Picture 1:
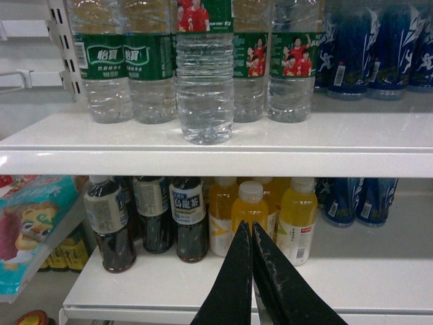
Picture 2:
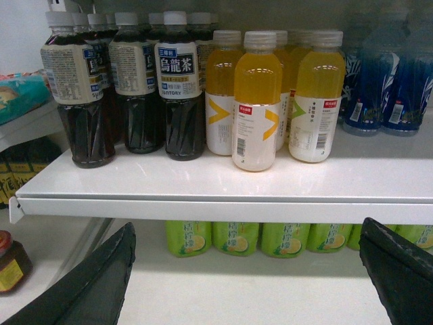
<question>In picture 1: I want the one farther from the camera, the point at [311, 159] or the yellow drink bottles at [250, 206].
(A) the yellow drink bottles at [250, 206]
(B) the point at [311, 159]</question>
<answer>A</answer>
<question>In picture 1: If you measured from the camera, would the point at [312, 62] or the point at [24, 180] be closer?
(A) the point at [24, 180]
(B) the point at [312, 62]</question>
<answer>B</answer>
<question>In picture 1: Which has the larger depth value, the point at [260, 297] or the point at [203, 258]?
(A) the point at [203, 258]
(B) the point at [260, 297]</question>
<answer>A</answer>
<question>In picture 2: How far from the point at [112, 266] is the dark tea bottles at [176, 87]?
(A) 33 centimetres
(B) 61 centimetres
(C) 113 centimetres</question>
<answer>A</answer>
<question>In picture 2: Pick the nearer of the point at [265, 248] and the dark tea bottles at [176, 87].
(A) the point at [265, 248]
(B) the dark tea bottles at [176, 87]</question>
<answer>B</answer>
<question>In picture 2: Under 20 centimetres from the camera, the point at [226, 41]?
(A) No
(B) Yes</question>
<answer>A</answer>
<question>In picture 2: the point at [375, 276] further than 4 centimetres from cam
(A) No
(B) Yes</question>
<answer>B</answer>
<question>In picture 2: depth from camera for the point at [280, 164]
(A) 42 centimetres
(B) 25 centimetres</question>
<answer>A</answer>
